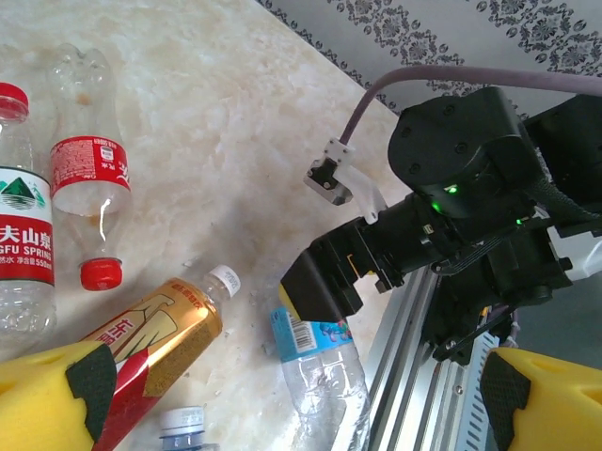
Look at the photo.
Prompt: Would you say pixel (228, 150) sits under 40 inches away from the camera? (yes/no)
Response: yes

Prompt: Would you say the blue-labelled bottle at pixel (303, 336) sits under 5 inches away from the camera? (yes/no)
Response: no

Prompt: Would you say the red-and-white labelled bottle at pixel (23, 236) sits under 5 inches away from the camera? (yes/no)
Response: no

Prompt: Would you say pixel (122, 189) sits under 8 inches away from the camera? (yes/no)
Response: no

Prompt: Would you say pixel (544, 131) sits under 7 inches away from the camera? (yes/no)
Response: no

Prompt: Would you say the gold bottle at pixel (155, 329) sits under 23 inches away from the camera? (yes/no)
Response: yes

